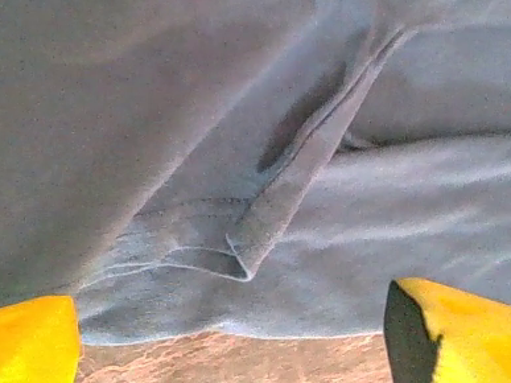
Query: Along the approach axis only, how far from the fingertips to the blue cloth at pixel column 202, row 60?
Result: 9.9 cm
